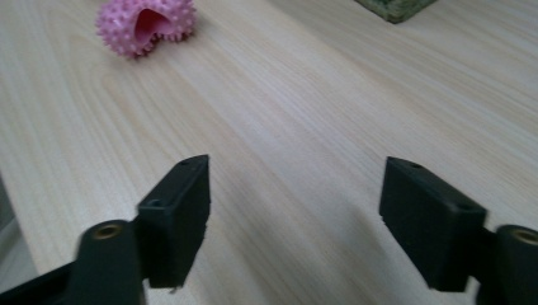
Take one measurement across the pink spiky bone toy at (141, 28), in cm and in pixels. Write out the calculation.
Real size ≈ 5.2 cm
Edge pixels: (98, 28), (192, 28)
Size in pixels = 192 − 98 = 94 px
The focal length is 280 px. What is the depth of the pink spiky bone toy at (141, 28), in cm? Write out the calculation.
Distance from the camera = focal length × real size ÷ size in pixels = 280 × 5.2 ÷ 94 = 15.5 cm
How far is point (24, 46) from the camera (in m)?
0.192
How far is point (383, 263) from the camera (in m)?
0.111
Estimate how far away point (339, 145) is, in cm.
13.6
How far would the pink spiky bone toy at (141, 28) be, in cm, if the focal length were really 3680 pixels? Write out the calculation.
Distance from the camera = focal length × real size ÷ size in pixels = 3680 × 5.2 ÷ 94 = 203.6 cm
